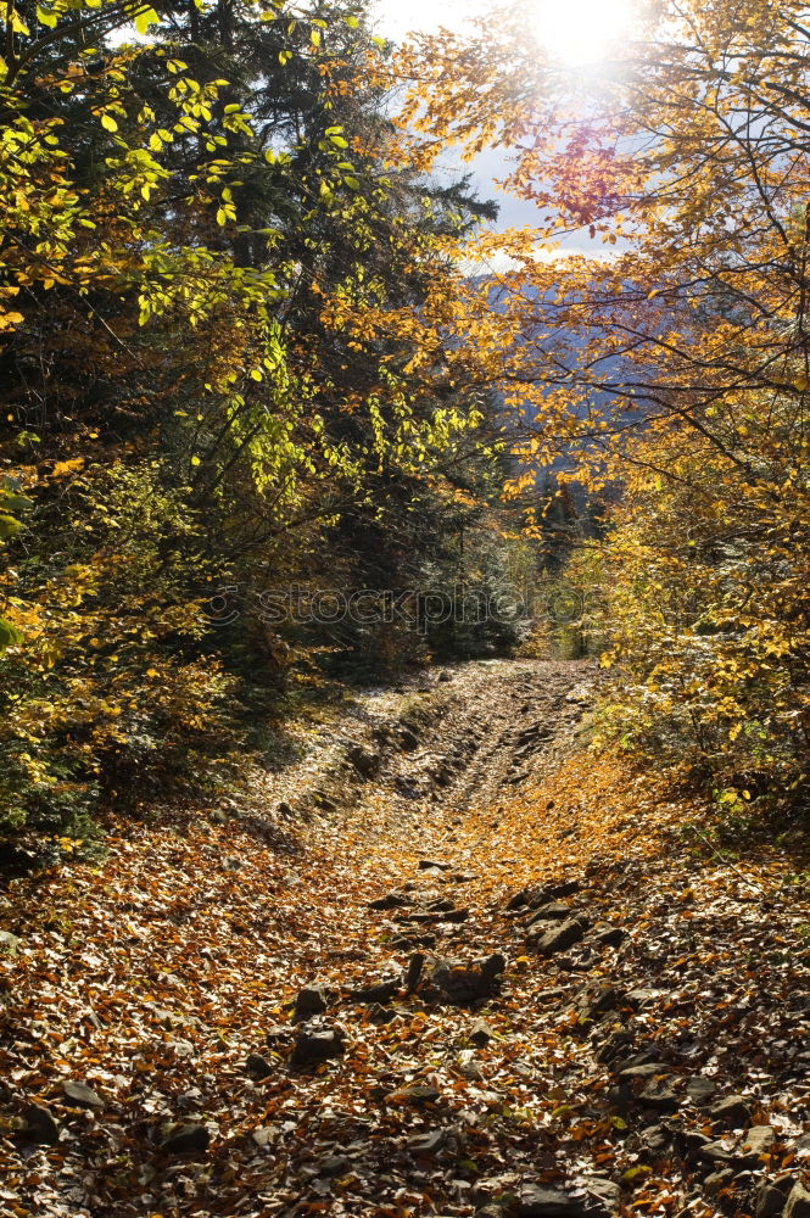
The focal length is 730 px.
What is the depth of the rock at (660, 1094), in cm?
452.0
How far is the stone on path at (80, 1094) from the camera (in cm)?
455.1
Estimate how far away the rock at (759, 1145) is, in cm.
383.8
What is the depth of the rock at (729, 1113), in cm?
414.5
